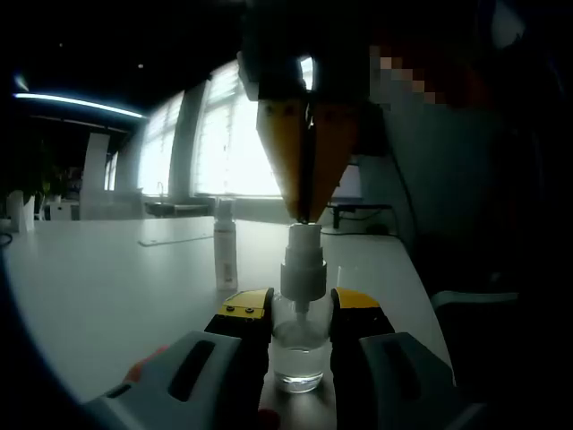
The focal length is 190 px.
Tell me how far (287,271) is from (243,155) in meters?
1.85

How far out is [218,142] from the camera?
1.96 metres

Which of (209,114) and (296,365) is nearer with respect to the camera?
(296,365)

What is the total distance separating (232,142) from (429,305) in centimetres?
203.6

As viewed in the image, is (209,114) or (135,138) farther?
(135,138)

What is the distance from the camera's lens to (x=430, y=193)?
0.86 meters

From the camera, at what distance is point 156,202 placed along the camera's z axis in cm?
229.2

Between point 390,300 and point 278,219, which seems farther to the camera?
point 278,219

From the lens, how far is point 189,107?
2307 mm

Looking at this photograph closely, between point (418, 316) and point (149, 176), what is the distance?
3917 millimetres

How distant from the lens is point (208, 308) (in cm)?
17.0

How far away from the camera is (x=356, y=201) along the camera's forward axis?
45.40 inches

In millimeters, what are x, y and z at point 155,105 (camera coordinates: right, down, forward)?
(-2931, -2168, 2857)

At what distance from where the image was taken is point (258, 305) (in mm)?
85

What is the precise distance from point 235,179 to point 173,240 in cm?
142.4

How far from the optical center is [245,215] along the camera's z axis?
1744 millimetres

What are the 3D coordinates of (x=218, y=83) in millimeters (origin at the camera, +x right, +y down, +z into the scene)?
(-1006, -1683, 2078)
